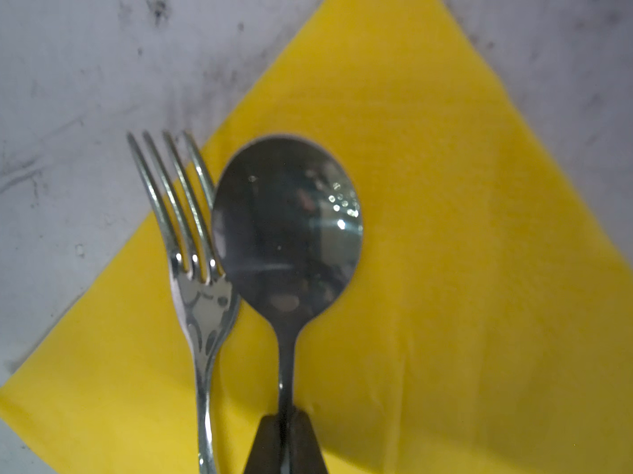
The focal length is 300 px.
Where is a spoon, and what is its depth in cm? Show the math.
Pixel: (288, 228)
Opposite edges: (243, 298), (358, 257)
Span in pixels = √((358 - 243)² + (298 - 257)²) = 122 px
Physical span ≈ 3.2 cm
Depth = focal length × physical span / span in pixels = 300 × 3.2 / 122 = 7.9 cm
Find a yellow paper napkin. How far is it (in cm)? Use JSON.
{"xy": [505, 389], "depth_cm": 7.5}
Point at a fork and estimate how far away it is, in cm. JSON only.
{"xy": [205, 296], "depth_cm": 9.0}
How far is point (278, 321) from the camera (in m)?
0.08
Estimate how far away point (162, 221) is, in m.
0.09
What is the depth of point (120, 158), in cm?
8.8
